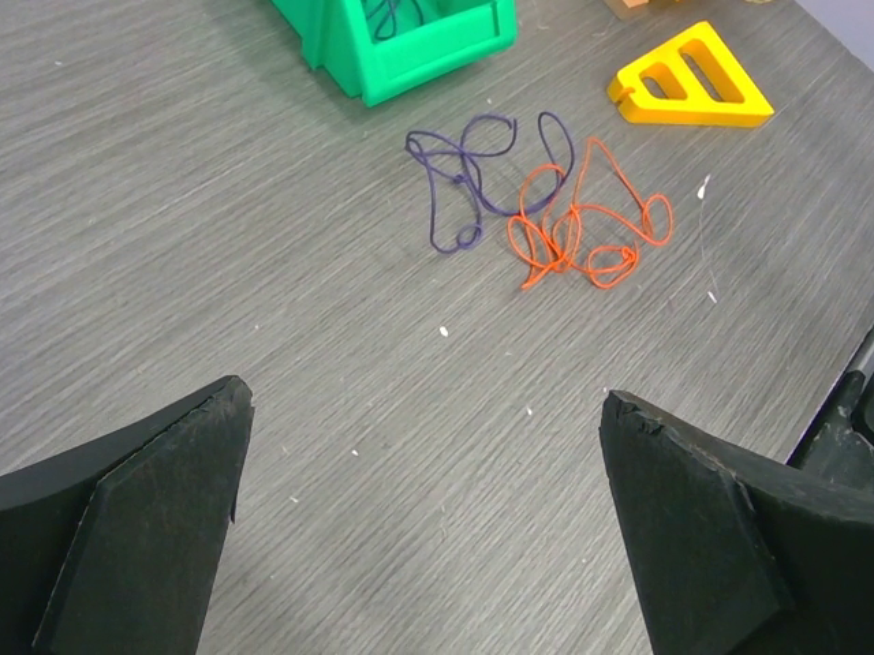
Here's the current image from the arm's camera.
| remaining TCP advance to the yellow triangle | 0.312 meters |
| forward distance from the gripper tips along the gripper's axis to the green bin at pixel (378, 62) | 0.237 meters |
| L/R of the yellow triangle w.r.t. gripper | Right |
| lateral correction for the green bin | Left |
